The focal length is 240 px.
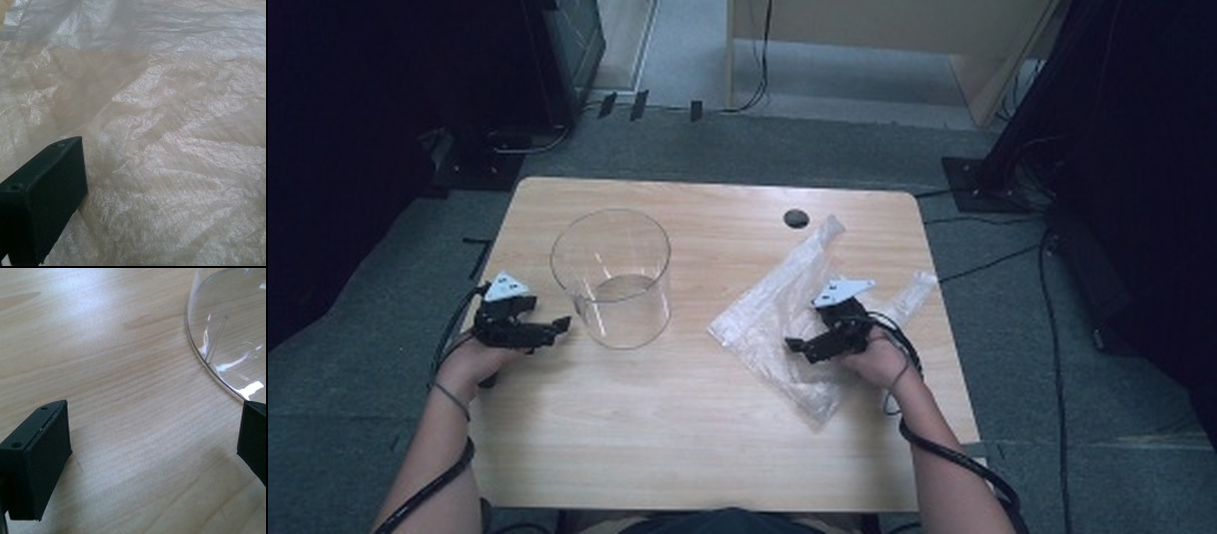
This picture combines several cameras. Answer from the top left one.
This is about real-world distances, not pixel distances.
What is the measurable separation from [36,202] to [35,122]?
6.7 cm

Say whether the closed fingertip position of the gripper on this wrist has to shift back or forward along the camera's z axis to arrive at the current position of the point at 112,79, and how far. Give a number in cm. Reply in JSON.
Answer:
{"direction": "forward", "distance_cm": 1.9}

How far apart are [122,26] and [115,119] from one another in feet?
0.216

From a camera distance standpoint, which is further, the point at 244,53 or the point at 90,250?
the point at 244,53

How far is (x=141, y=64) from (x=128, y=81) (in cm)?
1.3

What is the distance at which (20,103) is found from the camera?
129mm

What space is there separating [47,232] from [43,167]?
1.7cm

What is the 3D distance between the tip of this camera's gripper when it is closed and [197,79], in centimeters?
3.7

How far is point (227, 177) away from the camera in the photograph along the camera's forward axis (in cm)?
9.6

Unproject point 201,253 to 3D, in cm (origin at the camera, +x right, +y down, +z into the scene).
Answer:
(2.5, 4.4, 8.5)

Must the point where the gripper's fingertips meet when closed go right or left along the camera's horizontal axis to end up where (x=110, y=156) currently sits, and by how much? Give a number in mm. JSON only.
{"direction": "left", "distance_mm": 35}

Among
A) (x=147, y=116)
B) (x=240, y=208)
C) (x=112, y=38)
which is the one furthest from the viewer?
(x=112, y=38)

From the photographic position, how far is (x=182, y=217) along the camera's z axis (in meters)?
0.092

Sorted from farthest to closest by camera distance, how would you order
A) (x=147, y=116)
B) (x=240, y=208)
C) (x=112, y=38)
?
(x=112, y=38) > (x=147, y=116) > (x=240, y=208)

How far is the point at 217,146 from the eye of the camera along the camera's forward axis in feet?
0.338

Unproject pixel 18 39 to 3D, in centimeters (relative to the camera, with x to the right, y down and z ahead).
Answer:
(-6.6, -5.5, 15.2)

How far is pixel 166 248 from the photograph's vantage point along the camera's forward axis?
3.45 inches

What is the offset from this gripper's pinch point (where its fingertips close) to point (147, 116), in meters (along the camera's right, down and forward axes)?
(-0.018, -0.014, 0.005)

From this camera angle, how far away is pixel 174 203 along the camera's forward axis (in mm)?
95

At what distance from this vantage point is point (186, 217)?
9.1cm

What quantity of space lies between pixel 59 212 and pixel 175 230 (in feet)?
0.142

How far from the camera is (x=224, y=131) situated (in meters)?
0.106

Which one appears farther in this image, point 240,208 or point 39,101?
point 39,101

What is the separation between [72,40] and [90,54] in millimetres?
17

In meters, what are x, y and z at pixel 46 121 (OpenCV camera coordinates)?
(-0.041, -0.006, 0.122)

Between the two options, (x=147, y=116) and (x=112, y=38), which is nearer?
(x=147, y=116)

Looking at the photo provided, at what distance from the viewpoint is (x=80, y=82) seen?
13.1 centimetres
